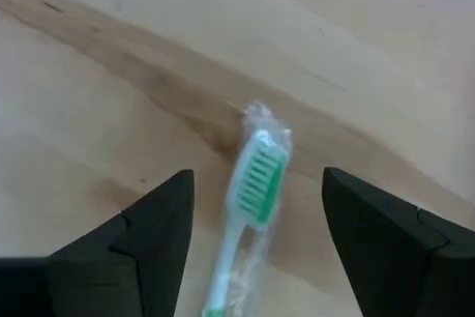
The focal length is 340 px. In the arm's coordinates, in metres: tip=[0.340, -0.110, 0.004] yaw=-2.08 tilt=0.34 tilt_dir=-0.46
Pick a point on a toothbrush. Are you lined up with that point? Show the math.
Toothbrush: at (254, 188)
Spot straight below the gripper: (263, 183)
Offset right in the picture ≈ -0.003 m
Offset up in the picture ≈ -0.002 m
Picture right, in the arm's axes = (cos(yaw), sin(yaw)) = (cos(-2.08), sin(-2.08)) = (-0.487, -0.873)
Picture up, in the arm's axes = (-sin(yaw), cos(yaw)) = (0.873, -0.487)
Move = offset right · picture right + offset up · picture up = -0.003 · (-0.487, -0.873) + (-0.002) · (0.873, -0.487) = (0.000, 0.004) m
Goal = tip + move = (0.340, -0.110) + (0.000, 0.004) = (0.340, -0.106) m
Length of the move = √(0.000² + 0.004²) = 0.004 m
Lined up (within 0.02 m)? 0.004 < 0.02, so yes
